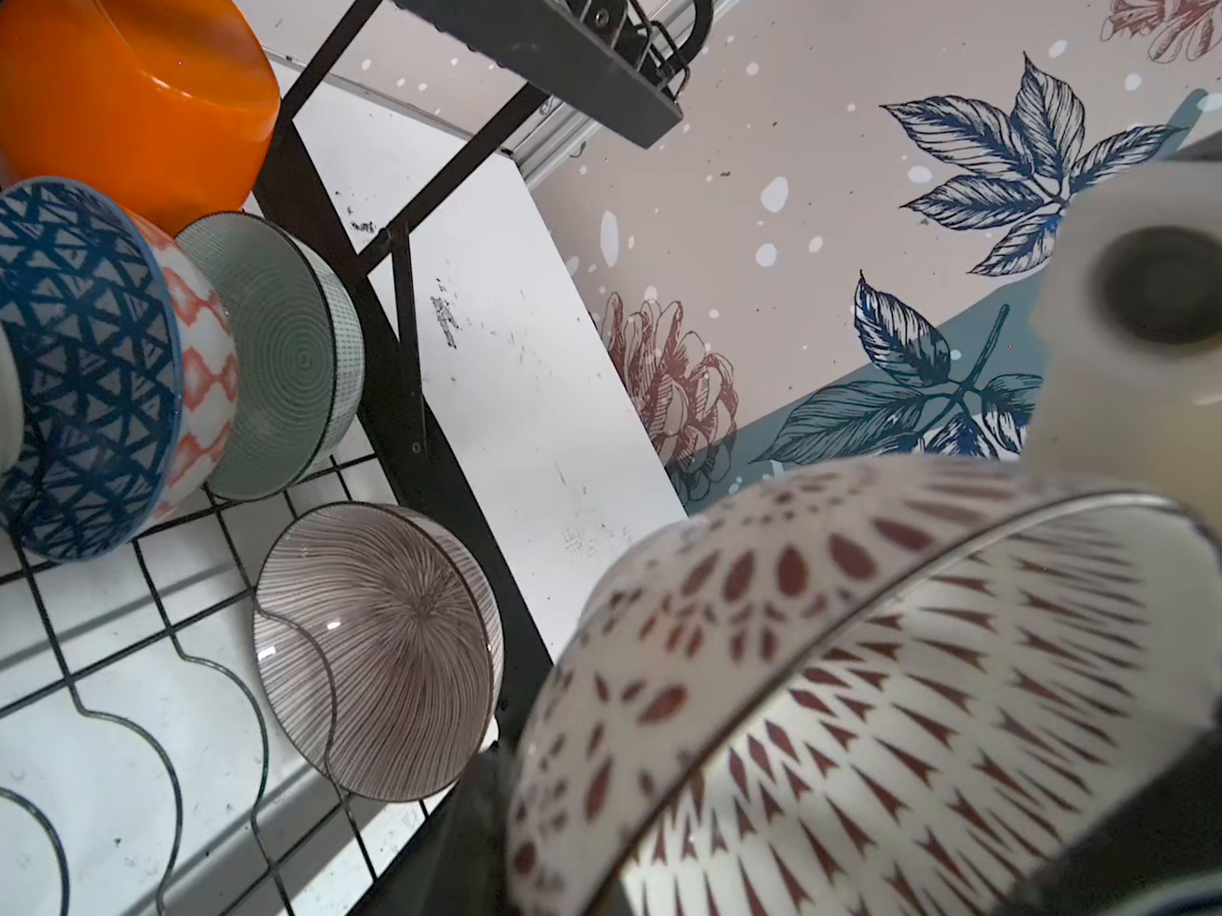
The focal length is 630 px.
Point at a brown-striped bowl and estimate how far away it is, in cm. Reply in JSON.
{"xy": [383, 659], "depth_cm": 28.7}
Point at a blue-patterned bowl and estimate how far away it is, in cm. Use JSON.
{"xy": [83, 369], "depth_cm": 25.1}
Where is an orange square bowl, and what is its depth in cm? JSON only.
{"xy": [122, 69], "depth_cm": 24.5}
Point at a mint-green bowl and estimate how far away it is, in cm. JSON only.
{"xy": [276, 360], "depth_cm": 26.6}
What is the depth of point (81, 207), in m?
0.21
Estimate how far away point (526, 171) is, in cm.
84.0
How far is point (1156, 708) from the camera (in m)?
0.10
